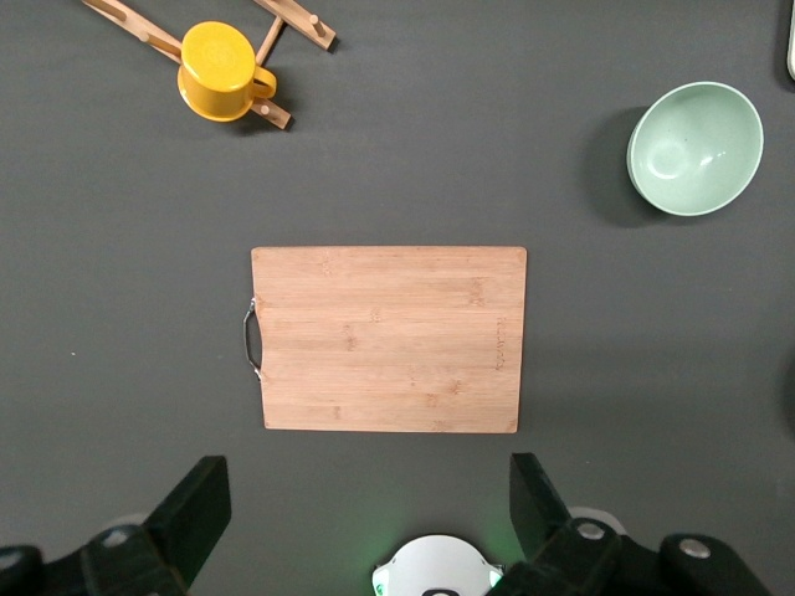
**Question:** To pick up the wooden cutting board at pixel 386,339, how wide is it across?
(A) 46.2 centimetres
(B) 32.7 centimetres
**Answer:** (B) 32.7 centimetres

